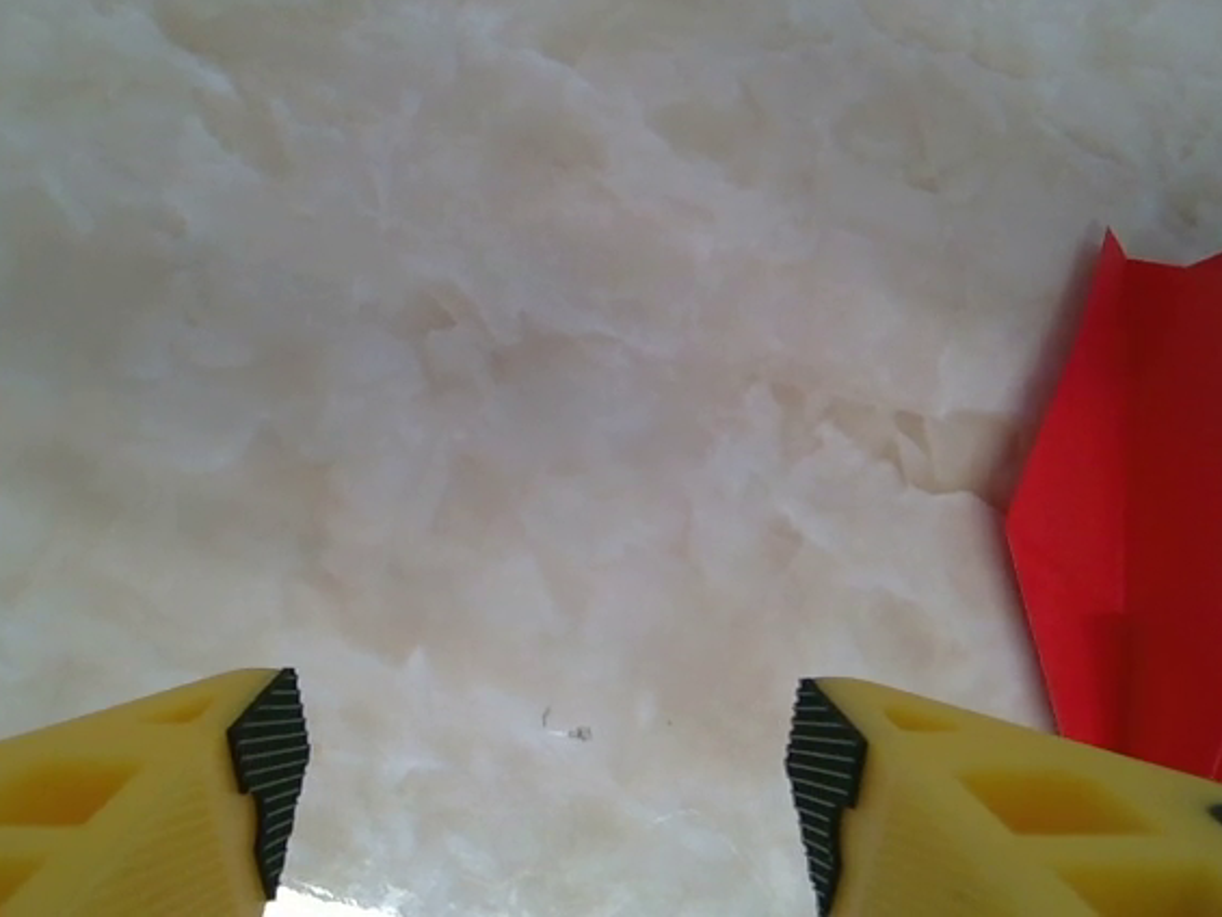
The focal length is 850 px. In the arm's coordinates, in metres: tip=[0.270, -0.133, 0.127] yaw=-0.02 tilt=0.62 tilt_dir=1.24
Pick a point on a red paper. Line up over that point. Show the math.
Red paper: at (1130, 507)
Where the gripper would land: (445, 605)
Error right in the picture ~ 0.184 m
Error up in the picture ~ 0.026 m
Picture right, in the arm's axes = (cos(yaw), sin(yaw)) = (cos(-0.02), sin(-0.02)) = (1.000, -0.020)
Picture up, in the arm's axes = (-sin(yaw), cos(yaw)) = (0.020, 1.000)
Move = error right * picture right + error up * picture up = 0.184 * (1.000, -0.020) + 0.026 * (0.020, 1.000) = (0.185, 0.022) m
Target = tip + move = (0.270, -0.133) + (0.185, 0.022) = (0.455, -0.111) m
Distance to move = sqrt(0.185**2 + 0.022**2) = 0.186 m
Lined up before moving (within 0.02 m)? 0.186 >= 0.02, so no
